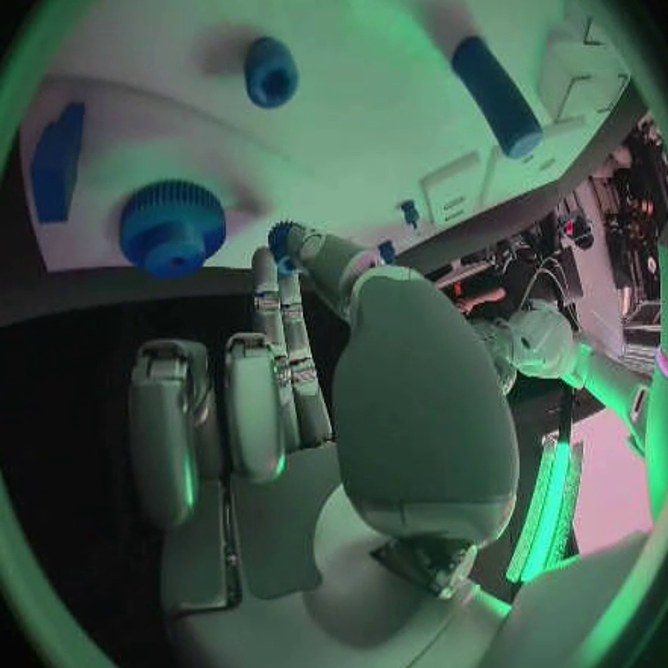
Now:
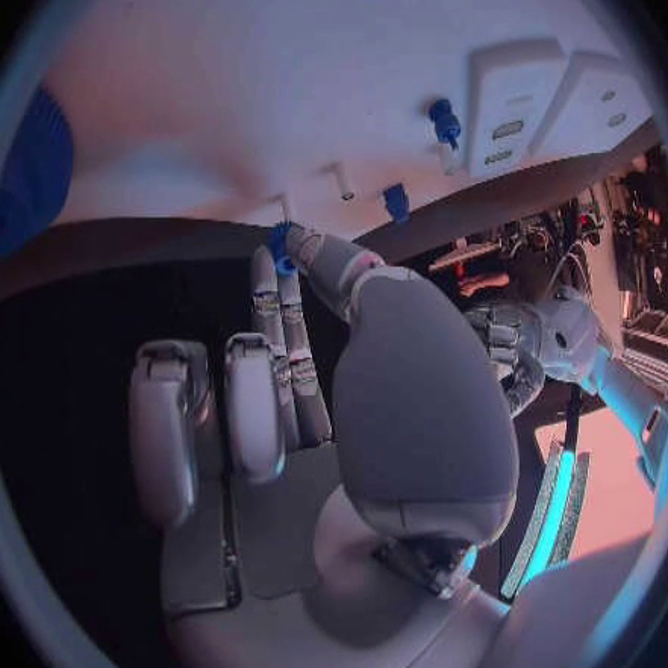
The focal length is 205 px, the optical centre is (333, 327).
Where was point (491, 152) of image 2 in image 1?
[447, 215]
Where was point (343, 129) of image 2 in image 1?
[350, 223]
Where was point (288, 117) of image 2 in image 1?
[323, 223]
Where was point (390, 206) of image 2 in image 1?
[381, 256]
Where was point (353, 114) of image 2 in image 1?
[356, 216]
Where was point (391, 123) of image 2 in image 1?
[378, 215]
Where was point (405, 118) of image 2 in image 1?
[385, 212]
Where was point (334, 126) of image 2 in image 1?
[346, 223]
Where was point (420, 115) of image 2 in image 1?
[394, 208]
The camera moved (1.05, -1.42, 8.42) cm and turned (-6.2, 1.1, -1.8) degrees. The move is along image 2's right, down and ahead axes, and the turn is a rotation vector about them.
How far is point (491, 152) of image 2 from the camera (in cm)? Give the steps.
Match in image 1: (447, 215)
Lens distortion: too large to triangulate
Depth by eye ~ 10.5 cm
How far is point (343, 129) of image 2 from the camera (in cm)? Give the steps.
Match in image 1: (350, 223)
Lens distortion: too large to triangulate
Depth by eye ~ 8.6 cm
